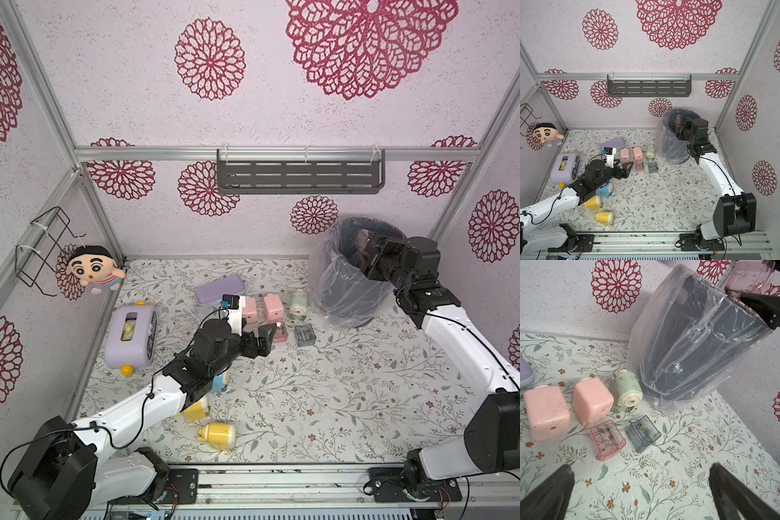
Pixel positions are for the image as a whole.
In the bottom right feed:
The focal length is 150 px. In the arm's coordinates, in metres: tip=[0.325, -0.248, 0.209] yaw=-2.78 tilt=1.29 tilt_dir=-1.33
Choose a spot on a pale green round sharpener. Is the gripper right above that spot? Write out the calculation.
Pale green round sharpener: pixel (628, 390)
Spot straight below the gripper: (592, 514)
Error right in the image ≈ 0.011 m
Error up in the image ≈ 0.179 m
Image right, in the arm's axes = (cos(yaw), sin(yaw)) = (cos(-2.78), sin(-2.78)) = (-0.935, -0.354)
Image up, in the arm's axes = (-sin(yaw), cos(yaw)) = (0.354, -0.935)
Move = error right * image right + error up * image up = 0.011 * (-0.935, -0.354) + 0.179 * (0.354, -0.935) = (0.053, -0.171) m
New position = tip + move = (0.325, -0.248) + (0.053, -0.171) = (0.378, -0.419) m
Distance to move = sqrt(0.053^2 + (-0.171)^2) = 0.179 m
Lined up (within 0.02 m)? 0.179 >= 0.02, so no
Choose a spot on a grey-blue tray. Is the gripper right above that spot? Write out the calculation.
Grey-blue tray: pixel (642, 433)
Spot straight below the gripper: (592, 514)
Error right in the image ≈ 0.072 m
Error up in the image ≈ 0.135 m
Image right, in the arm's axes = (cos(yaw), sin(yaw)) = (cos(-2.78), sin(-2.78)) = (-0.935, -0.354)
Image up, in the arm's axes = (-sin(yaw), cos(yaw)) = (0.354, -0.935)
Move = error right * image right + error up * image up = 0.072 * (-0.935, -0.354) + 0.135 * (0.354, -0.935) = (-0.020, -0.152) m
New position = tip + move = (0.325, -0.248) + (-0.020, -0.152) = (0.305, -0.400) m
Distance to move = sqrt((-0.020)^2 + (-0.152)^2) = 0.153 m
Lined up (within 0.02 m)? 0.153 >= 0.02, so no
